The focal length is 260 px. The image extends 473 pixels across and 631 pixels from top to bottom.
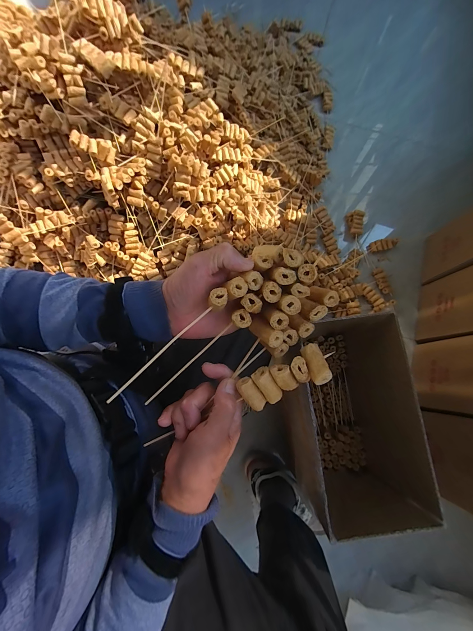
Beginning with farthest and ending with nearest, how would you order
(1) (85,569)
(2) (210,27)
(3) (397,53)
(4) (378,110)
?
(3) (397,53) > (4) (378,110) > (2) (210,27) > (1) (85,569)

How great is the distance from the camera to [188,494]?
236 mm

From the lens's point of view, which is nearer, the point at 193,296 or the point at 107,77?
the point at 193,296

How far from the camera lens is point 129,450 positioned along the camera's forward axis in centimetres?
29.0

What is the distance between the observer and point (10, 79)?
2.013 feet

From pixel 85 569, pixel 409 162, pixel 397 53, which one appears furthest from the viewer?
pixel 397 53

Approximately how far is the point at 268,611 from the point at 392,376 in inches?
21.65

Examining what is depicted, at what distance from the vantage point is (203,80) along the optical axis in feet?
2.433

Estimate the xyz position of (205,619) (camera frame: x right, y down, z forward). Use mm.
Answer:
(-37, 361, 307)

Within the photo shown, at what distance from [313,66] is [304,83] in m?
0.128

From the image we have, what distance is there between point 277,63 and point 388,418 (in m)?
1.246

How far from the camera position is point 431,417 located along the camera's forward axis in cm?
69.3

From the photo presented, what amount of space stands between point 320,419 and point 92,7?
3.722 ft

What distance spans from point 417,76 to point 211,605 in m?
1.886

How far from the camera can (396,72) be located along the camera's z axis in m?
1.182

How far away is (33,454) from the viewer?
21.0cm

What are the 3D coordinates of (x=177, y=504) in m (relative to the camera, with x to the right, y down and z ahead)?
(-0.055, 0.174, 0.238)

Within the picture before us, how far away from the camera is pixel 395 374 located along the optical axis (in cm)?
66.5

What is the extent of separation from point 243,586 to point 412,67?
1922 millimetres

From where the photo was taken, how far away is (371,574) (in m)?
0.692

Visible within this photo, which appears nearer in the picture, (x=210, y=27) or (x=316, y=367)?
(x=316, y=367)

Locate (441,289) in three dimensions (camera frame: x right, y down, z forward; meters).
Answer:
(0.620, -0.080, 0.780)

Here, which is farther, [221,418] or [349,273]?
[349,273]
